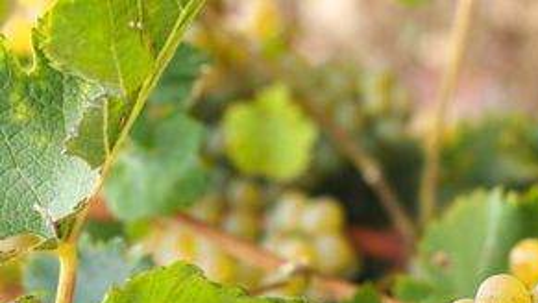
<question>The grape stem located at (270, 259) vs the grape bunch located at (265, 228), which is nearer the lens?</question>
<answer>grape stem</answer>
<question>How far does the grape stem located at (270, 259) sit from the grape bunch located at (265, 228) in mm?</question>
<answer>121</answer>
